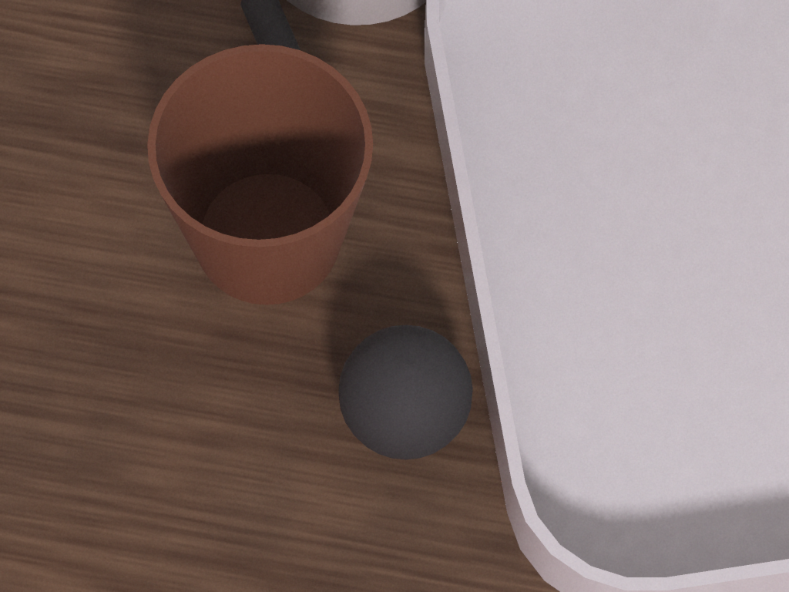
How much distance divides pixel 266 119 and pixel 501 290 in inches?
4.64

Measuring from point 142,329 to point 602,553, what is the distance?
0.673ft

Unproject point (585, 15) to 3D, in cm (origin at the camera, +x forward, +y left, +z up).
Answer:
(108.3, -8.1, 11.9)

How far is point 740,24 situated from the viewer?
3.551 feet

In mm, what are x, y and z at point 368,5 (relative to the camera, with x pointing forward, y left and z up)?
(1068, 11, 122)

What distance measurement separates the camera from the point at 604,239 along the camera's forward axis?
104.2 cm

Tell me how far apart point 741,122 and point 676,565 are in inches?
7.69

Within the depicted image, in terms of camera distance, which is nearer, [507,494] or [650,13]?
[507,494]

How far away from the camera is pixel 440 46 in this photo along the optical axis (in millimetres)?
1040

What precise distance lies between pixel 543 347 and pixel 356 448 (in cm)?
8.6

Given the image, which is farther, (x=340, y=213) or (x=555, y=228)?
(x=555, y=228)

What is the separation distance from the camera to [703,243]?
1.042 meters

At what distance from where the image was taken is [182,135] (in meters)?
0.995

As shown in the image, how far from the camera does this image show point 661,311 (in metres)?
1.030

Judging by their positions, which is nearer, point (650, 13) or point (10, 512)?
point (10, 512)

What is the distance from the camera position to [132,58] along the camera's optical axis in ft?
3.528

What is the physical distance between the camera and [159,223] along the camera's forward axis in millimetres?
1046
